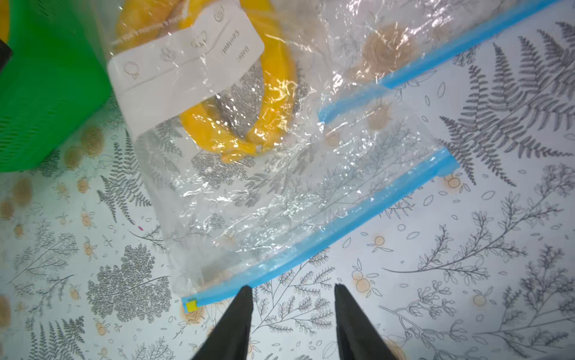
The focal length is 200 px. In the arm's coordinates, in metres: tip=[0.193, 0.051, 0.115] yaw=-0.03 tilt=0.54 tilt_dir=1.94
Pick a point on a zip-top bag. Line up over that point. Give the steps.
Zip-top bag: at (249, 202)
Going straight down, the gripper lands at: (315, 239)
Gap right in the picture ~ -0.071 m
Gap up in the picture ~ 0.034 m
Picture right, in the arm's axes = (cos(yaw), sin(yaw)) = (cos(-0.03), sin(-0.03)) = (1.000, -0.030)
Picture up, in the arm's axes = (-sin(yaw), cos(yaw)) = (0.030, 1.000)
Move = gap right * picture right + gap up * picture up = -0.071 * (1.000, -0.030) + 0.034 * (0.030, 1.000) = (-0.070, 0.036) m
Goal = tip + move = (0.193, 0.051) + (-0.070, 0.036) = (0.123, 0.087) m
Length of the move = sqrt((-0.070)**2 + 0.036**2) = 0.079 m
Lined up before moving (within 0.02 m)? 0.079 >= 0.02, so no
